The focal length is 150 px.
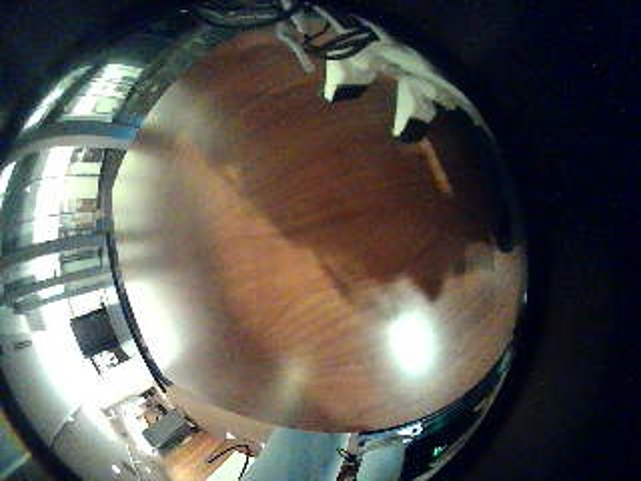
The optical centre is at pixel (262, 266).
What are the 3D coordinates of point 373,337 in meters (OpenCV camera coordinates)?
(0.070, 0.044, 0.074)

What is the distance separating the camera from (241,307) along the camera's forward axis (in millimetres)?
119

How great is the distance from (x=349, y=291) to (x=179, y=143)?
0.722 feet

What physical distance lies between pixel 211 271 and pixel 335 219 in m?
0.105

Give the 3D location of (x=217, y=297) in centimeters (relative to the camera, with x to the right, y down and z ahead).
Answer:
(-3.9, 2.8, 13.0)

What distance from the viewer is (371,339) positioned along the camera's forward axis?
75 millimetres

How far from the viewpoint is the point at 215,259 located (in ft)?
0.405

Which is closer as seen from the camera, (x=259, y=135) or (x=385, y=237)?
(x=385, y=237)

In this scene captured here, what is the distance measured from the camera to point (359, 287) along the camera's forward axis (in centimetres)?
7.6

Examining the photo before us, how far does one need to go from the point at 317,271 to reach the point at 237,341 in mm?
97

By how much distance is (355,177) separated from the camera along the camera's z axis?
0.216 ft

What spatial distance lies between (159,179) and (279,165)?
167 mm

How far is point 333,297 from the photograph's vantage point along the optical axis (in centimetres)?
8.4

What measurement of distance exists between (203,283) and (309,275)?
0.098 meters

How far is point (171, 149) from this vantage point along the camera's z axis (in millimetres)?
135

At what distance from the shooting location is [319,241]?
8.2 centimetres

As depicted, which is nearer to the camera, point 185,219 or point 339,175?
point 339,175

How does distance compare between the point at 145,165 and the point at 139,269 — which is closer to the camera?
the point at 145,165

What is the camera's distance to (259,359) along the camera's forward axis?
0.395 feet

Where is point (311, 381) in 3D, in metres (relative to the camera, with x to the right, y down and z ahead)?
(0.041, 0.094, 0.100)

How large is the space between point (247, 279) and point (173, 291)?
0.381ft

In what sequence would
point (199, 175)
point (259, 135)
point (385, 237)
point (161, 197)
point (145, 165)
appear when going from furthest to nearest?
1. point (145, 165)
2. point (161, 197)
3. point (199, 175)
4. point (259, 135)
5. point (385, 237)

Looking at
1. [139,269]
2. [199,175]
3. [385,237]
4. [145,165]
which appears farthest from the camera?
[139,269]
